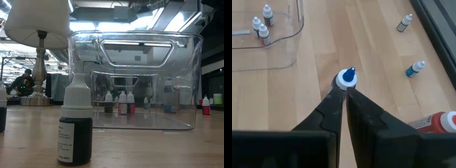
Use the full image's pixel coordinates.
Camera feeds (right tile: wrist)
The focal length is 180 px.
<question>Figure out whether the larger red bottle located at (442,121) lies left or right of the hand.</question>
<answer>right</answer>
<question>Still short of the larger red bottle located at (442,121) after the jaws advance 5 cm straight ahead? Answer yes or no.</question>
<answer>Yes.</answer>
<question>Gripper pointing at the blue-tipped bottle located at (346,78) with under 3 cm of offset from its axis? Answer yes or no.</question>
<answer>No.</answer>
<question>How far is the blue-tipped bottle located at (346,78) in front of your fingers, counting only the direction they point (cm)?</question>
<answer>Around 12.3 cm forward.</answer>
